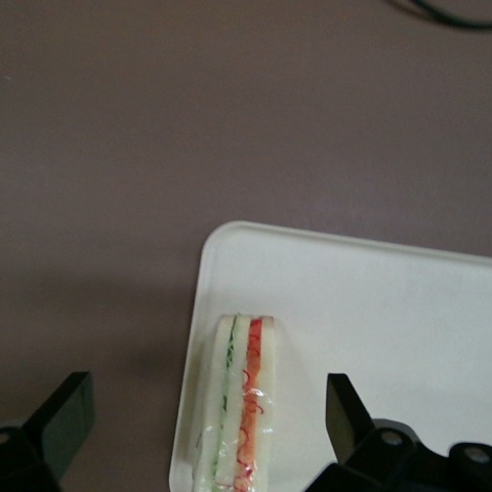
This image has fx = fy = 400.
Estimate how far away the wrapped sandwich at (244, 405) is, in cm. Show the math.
Physical size: about 5.4 cm
Opposite edges: (203, 401), (273, 409)
Size in the image = sqrt((273 - 203)^2 + (409 - 401)^2) = 70 px
Distance from the camera = focal length * physical size / size in the image = 400 * 5.4 / 70 = 30.9 cm
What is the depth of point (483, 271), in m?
0.35
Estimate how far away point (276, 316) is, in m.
0.36
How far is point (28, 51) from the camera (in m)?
0.36
